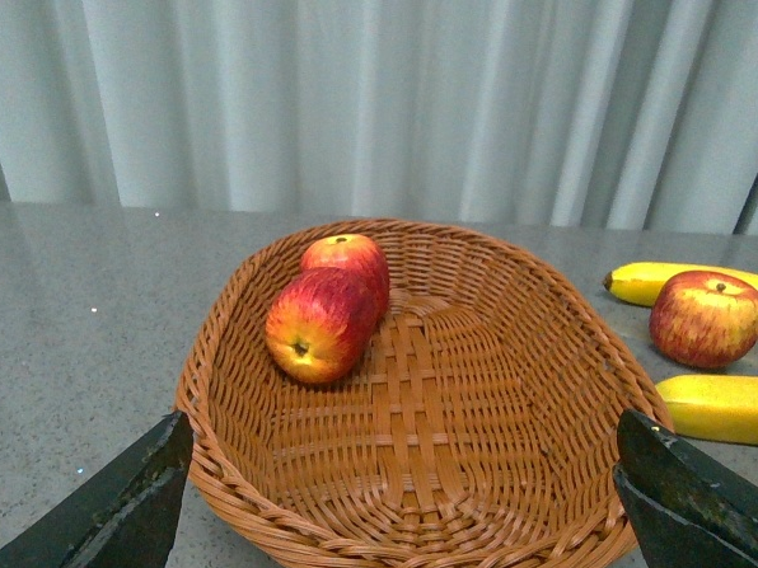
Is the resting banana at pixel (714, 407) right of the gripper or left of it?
That's right.

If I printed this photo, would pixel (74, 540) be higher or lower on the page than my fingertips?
Pixel (74, 540) is lower in the photo.

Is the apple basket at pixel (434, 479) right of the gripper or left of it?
That's right.

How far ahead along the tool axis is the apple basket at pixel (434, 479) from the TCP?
10.9 centimetres forward.

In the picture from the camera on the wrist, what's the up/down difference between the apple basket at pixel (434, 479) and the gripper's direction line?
The apple basket at pixel (434, 479) is 13.9 centimetres down.

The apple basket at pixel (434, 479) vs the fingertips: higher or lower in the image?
The apple basket at pixel (434, 479) is lower in the image.

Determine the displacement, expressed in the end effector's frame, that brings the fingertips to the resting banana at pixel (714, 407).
Using the gripper's own axes, the move from the fingertips to the resting banana at pixel (714, 407) is 21.0 centimetres right, 13.1 centimetres down and 15.5 centimetres forward.

